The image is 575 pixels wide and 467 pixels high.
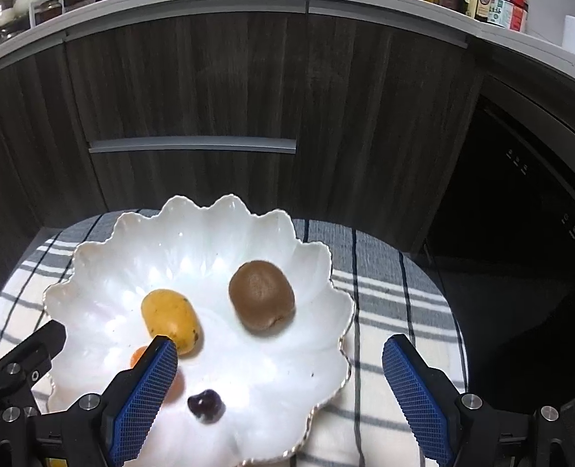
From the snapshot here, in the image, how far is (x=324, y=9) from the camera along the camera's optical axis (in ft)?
1.684

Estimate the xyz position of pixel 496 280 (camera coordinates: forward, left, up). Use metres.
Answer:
(0.496, -0.414, -0.085)

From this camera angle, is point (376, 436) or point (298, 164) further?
point (298, 164)

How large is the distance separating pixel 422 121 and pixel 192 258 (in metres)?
0.635

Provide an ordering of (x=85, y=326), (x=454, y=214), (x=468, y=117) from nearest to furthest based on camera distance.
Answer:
(x=85, y=326) < (x=468, y=117) < (x=454, y=214)

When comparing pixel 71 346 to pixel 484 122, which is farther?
pixel 484 122

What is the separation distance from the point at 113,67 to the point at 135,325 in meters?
0.656

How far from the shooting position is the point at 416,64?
577mm

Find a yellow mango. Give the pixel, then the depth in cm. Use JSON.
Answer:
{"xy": [169, 314], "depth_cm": 25.2}

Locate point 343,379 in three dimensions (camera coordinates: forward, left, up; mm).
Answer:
(194, -40, -101)

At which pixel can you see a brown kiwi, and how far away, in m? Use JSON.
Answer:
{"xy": [261, 294], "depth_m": 0.265}

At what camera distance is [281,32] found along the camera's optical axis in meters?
0.556

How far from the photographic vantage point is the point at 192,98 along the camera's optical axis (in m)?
0.661

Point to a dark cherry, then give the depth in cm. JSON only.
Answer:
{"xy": [206, 406], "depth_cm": 20.6}

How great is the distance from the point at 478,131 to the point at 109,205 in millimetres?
1062

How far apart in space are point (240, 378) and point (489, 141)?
63.1 cm

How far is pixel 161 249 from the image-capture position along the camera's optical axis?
12.80 inches

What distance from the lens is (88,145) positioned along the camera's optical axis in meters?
0.729

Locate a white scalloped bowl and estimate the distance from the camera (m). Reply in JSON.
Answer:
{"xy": [96, 261], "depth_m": 0.281}

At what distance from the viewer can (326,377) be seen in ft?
0.715

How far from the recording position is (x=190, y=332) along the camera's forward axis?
0.813 feet
